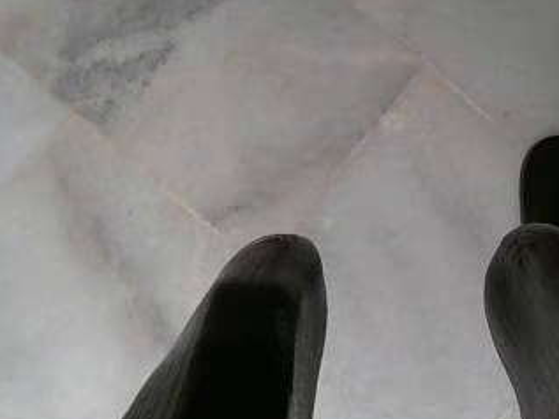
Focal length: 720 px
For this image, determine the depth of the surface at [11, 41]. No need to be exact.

0.76 m or so.

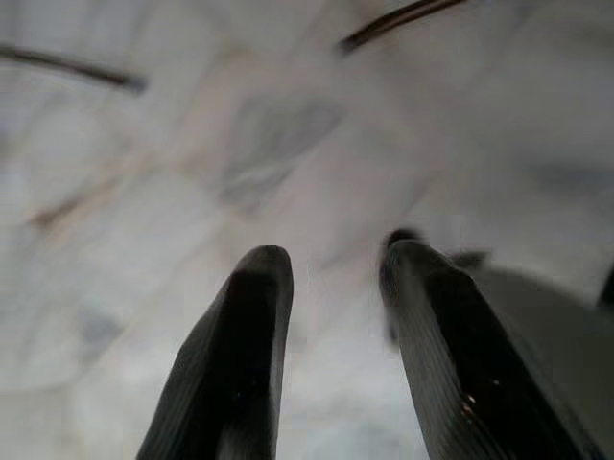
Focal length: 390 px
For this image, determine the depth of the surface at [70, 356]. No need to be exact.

0.74 m or so.

